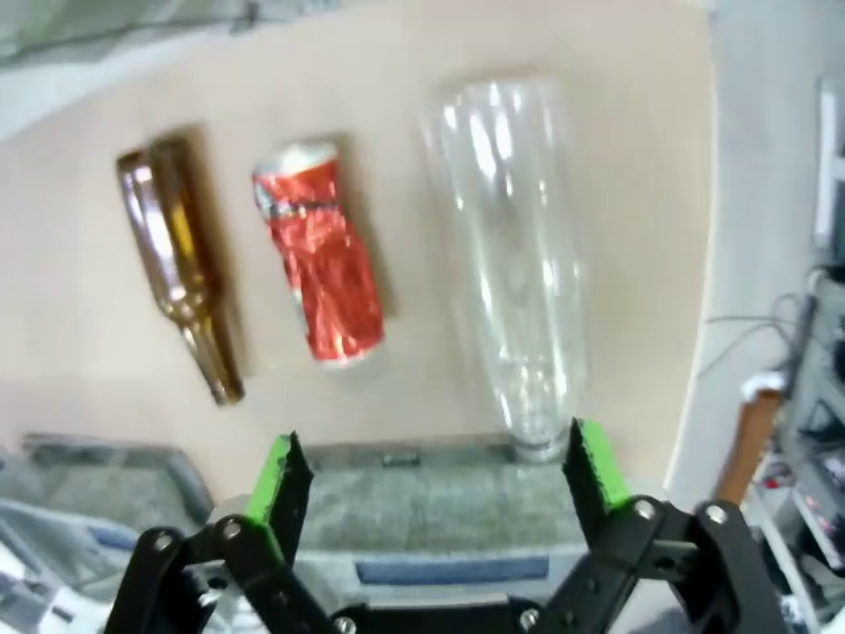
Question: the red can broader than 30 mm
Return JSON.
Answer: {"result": true}

